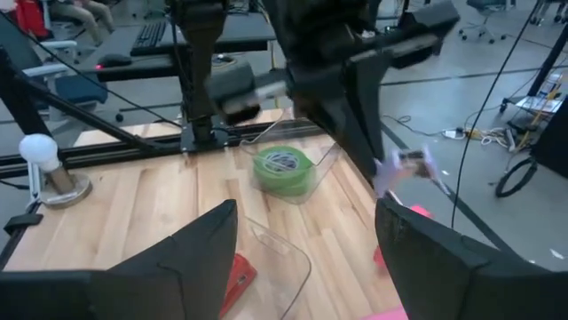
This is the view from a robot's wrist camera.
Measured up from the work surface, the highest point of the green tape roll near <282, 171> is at 5.3 centimetres.
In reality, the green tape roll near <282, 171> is 13.6 centimetres wide.
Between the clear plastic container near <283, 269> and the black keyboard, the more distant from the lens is the black keyboard.
